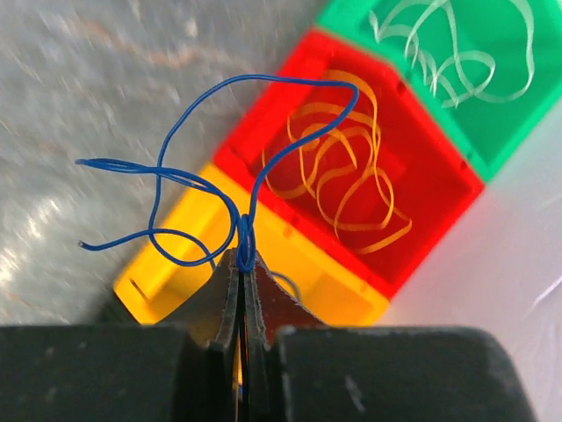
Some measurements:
Query: The spot at 293,282: less than 30 centimetres from camera? Yes or no?
Result: no
Query: Please report the distance between the lens and the spot at 135,309. [cm]
Result: 26.4 centimetres
Query: What's the distance from my viewpoint to the spot at 176,69? [cm]
Result: 27.2 centimetres
Query: Determine the distance from the spot at 488,290 to the spot at 176,69. [cm]
Result: 27.0 centimetres
Query: Determine whether the spot at 139,151 is located at a distance greater than 10 centimetres from the camera. Yes or no?
Result: yes
Query: Please verify whether the lens is less than 50 centimetres from the spot at 488,290. Yes or no?
Result: yes
Query: Estimate the distance from the camera to the spot at 424,141. [cm]
Result: 29.5 centimetres
Query: I want to know how far the spot at 275,55 is from the camera. [cm]
Result: 29.7 centimetres
